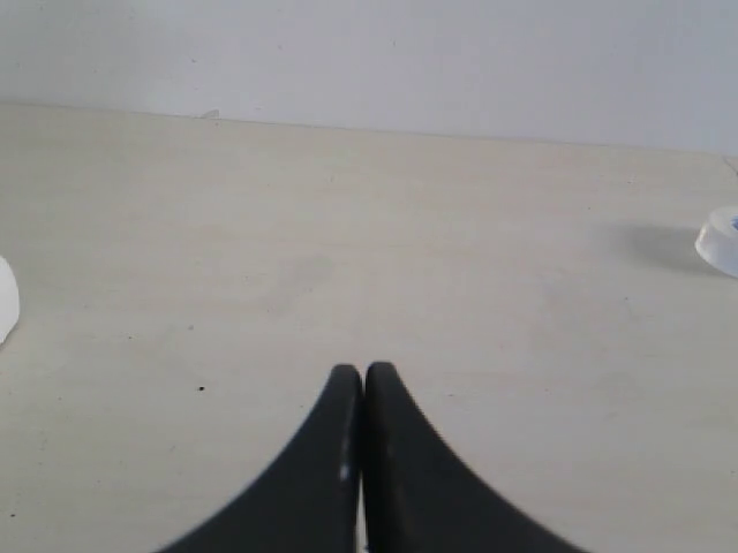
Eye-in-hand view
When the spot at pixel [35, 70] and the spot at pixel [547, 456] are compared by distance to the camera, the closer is the spot at pixel [547, 456].
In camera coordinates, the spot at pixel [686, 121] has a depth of 63 cm.
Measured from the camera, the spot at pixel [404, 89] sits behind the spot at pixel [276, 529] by 58 cm.
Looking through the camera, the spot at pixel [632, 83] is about 61 cm away.
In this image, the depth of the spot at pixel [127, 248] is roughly 46 cm.
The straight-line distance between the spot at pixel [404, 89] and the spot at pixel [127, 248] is 35 cm.
